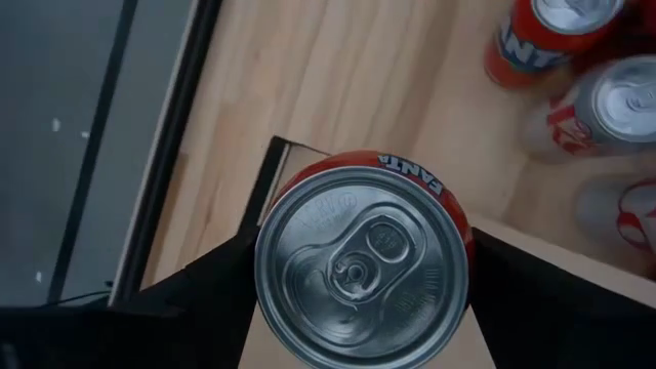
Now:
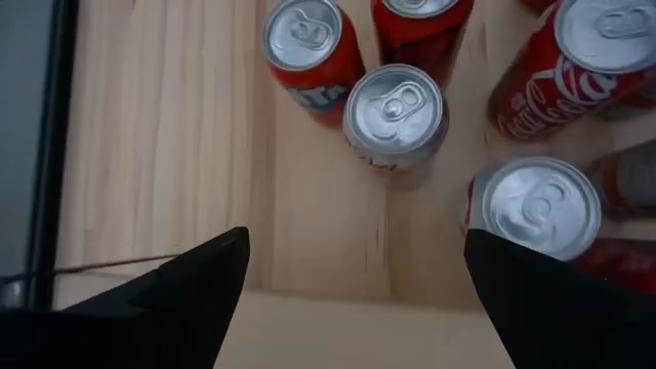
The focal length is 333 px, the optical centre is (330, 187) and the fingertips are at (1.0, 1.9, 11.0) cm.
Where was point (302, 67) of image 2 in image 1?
[557, 30]
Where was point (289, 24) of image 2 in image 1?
out of view
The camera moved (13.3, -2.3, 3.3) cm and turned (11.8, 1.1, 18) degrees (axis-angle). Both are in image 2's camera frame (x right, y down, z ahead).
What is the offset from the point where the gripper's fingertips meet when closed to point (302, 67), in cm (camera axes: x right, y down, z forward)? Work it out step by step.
In image 1: (557, 30)
Lens distortion: small
With the camera's turn undone = (557, 30) rotated by (-11.8, -1.1, -18) degrees = (485, 54)
Shift in x = 485 - 302 = 183 px
Pixels from centre = 485 - 330 = 155 px
Depth = (focal length · move right - pixels from centre · move ahead) / shift = (333 · 13.3 - 155 · 3.3) / 183 = (4428.9 - 511.5) / 183 = 3917.4 / 183 = 21.4 cm
Right of the camera = (x - centre x) · depth / focal length = (302 - 330) · 21.4 / 333 = -1.8 cm
Down from the camera = (y - centre y) · depth / focal length = (67 - 187) · 21.4 / 333 = -7.7 cm
Offset = (right, down, depth) - fingertips = (-1.8, -7.7, 21.4) - (1.0, 1.9, 11.0) = (-2.8, -9.6, 10.4) cm
Between the fingers? no
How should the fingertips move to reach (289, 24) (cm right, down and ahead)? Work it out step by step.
In image 1: out of view, so can't triangulate
Depth ≈ 21.5 cm
Right of the camera = (x - centre x) · depth / focal length = (289 - 330) · 21.5 / 333 = -2.6 cm
Down from the camera = (y - centre y) · depth / focal length = (24 - 187) · 21.5 / 333 = -10.5 cm
Offset = (right, down, depth) - fingertips = (-2.6, -10.5, 21.5) - (1.0, 1.9, 11.0) = (-3.6, -12.4, 10.5) cm
Between the fingers? no
